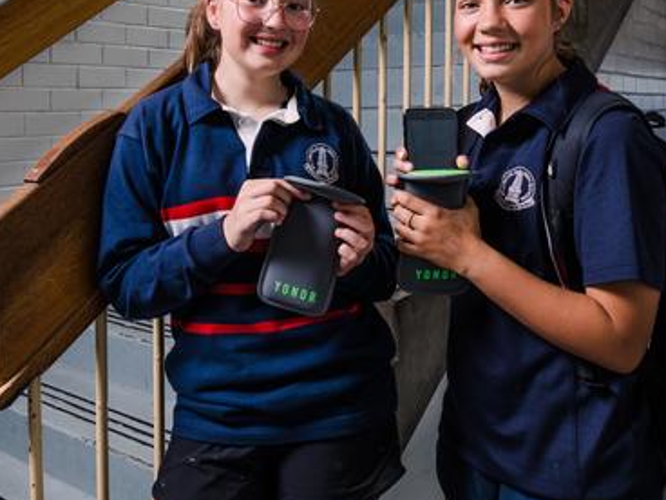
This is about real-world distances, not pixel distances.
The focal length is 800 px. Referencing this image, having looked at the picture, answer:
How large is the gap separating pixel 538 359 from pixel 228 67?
24.0 inches

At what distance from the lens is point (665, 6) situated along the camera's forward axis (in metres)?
4.37

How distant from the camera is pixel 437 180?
1045mm

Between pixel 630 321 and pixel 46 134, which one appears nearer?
pixel 630 321

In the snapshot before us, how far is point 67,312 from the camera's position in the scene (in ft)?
3.68

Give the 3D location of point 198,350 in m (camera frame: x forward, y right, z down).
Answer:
(1.12, -0.18, 0.14)

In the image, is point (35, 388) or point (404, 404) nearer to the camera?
point (35, 388)

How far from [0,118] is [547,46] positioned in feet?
8.14

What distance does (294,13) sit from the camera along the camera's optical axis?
1135mm

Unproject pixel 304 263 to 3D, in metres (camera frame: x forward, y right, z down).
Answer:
(1.03, -0.04, 0.02)

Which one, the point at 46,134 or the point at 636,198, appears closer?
the point at 636,198

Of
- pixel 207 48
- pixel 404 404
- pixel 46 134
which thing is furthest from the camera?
pixel 46 134

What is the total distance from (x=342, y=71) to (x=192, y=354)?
6.19 ft

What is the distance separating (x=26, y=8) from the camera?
2.98m

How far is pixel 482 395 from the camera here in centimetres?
119

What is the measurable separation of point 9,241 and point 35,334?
133 millimetres

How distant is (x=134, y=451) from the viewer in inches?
78.6

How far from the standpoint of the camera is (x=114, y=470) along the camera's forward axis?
1986mm

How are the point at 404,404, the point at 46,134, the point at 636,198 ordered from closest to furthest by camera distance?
the point at 636,198
the point at 404,404
the point at 46,134

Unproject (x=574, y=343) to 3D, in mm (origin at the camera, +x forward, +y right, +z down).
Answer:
(1046, 320, 124)

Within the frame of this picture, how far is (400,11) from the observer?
2.64 m

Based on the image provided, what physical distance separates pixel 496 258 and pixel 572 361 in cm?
19

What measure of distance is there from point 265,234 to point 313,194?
0.11 meters
